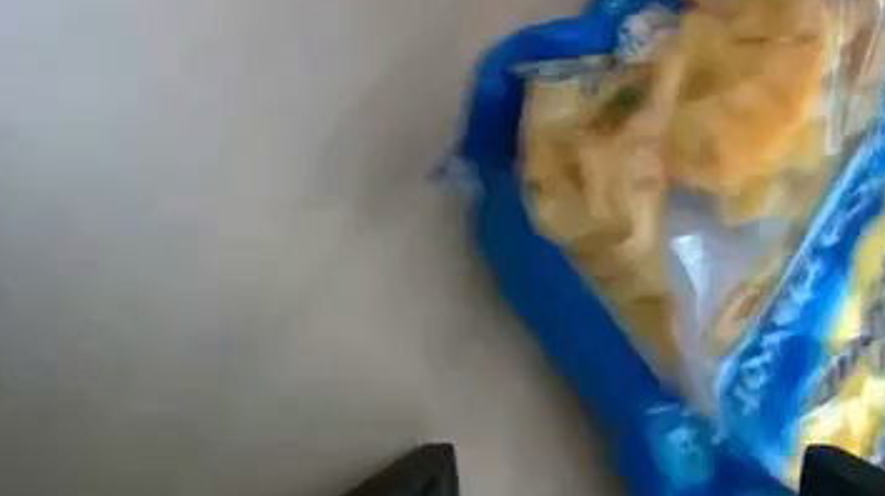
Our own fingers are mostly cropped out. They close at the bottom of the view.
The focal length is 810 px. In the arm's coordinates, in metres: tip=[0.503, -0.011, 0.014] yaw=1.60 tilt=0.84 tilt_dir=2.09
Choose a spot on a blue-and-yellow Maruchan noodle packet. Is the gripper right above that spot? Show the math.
Blue-and-yellow Maruchan noodle packet: pixel (743, 304)
Going straight down, the gripper lands at: (619, 475)
Gap right in the image ≈ 0.010 m
Gap up in the image ≈ 0.023 m
Image right, in the arm's axes = (cos(yaw), sin(yaw)) = (cos(1.60), sin(1.60)) = (-0.029, 1.000)
Image up, in the arm's axes = (-sin(yaw), cos(yaw)) = (-1.000, -0.029)
Move = gap right × image right + gap up × image up = 0.010 × (-0.029, 1.000) + 0.023 × (-1.000, -0.029) = (-0.023, 0.009) m
New position = tip + move = (0.503, -0.011) + (-0.023, 0.009) = (0.480, -0.002) m
Distance to move = √((-0.023)² + 0.009²) = 0.025 m
Lined up (within 0.02 m)? 0.025 ≥ 0.02, so no
